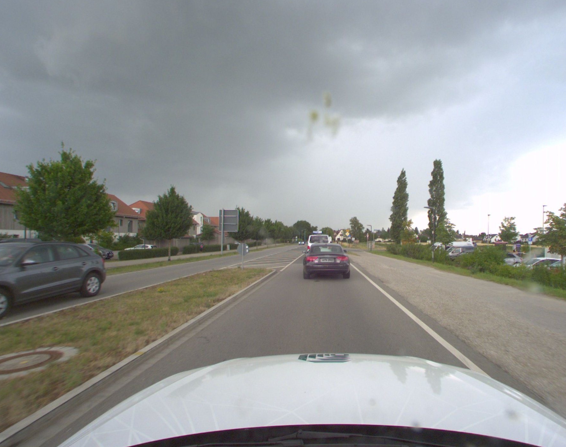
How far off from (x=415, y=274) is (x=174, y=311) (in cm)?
1147

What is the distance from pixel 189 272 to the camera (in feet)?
52.5

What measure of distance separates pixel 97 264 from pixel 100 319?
159 inches

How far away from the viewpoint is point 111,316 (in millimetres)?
6484

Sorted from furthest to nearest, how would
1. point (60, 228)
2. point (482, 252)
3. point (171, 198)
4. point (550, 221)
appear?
1. point (171, 198)
2. point (482, 252)
3. point (60, 228)
4. point (550, 221)

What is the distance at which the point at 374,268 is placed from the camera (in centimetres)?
1588

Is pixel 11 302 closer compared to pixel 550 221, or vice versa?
pixel 11 302

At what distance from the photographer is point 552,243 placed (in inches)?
572

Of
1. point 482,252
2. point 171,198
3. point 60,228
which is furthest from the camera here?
point 171,198

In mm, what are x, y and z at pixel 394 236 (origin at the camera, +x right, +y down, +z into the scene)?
(21831, 2419, 57742)

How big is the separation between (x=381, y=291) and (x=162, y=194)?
27.0 metres

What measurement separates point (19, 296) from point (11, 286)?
27 centimetres

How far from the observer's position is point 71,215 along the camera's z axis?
1796 cm

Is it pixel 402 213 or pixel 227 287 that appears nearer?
pixel 227 287

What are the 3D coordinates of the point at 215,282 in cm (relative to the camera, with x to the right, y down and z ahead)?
(-229, 204, 1110)

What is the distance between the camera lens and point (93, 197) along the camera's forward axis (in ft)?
60.9

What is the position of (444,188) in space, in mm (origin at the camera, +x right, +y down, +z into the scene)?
(30830, -6688, 55752)

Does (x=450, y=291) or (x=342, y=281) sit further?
(x=342, y=281)

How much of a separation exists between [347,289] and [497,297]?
4.36 m

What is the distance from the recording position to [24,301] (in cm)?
747

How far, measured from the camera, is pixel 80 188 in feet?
60.1

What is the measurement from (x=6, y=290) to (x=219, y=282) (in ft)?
17.4

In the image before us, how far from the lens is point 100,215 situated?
19486 millimetres
